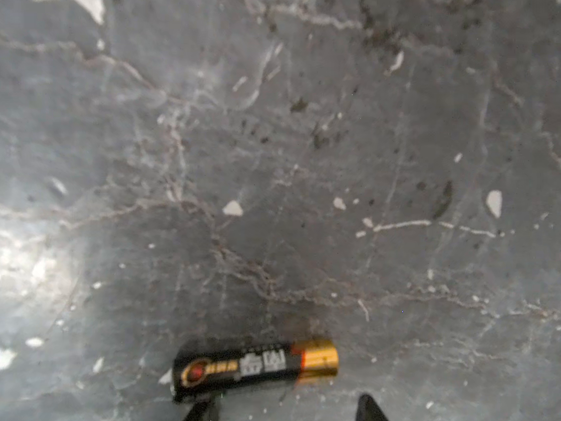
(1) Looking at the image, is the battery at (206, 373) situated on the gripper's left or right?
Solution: Should be left.
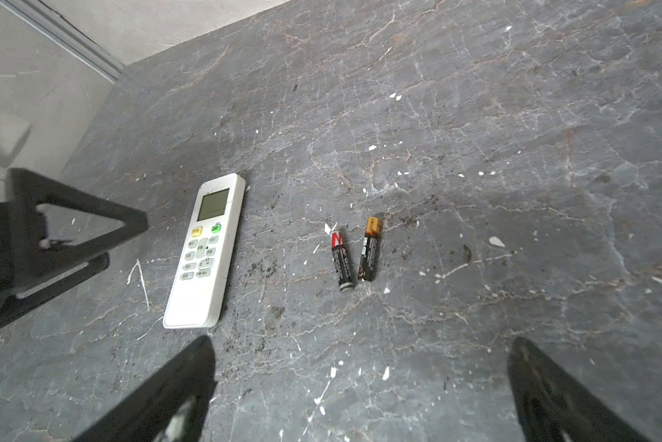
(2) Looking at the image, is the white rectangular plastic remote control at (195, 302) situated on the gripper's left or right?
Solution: Should be left.
